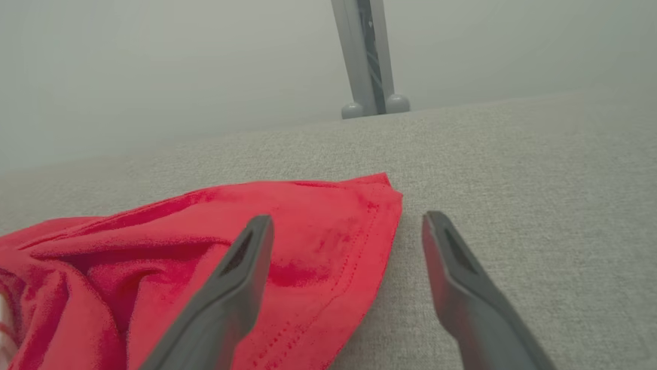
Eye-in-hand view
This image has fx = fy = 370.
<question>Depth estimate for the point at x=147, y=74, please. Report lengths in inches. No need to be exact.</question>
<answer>About 24 inches.</answer>
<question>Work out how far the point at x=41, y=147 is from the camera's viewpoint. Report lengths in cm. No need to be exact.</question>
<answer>It's about 74 centimeters away.</answer>
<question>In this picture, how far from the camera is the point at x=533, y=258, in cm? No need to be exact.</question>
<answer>17 centimeters from the camera.</answer>
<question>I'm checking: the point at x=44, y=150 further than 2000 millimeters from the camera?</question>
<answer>no</answer>
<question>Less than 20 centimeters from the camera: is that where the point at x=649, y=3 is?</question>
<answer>no</answer>
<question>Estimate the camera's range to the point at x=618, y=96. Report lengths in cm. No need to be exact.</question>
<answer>It's about 27 centimeters away.</answer>
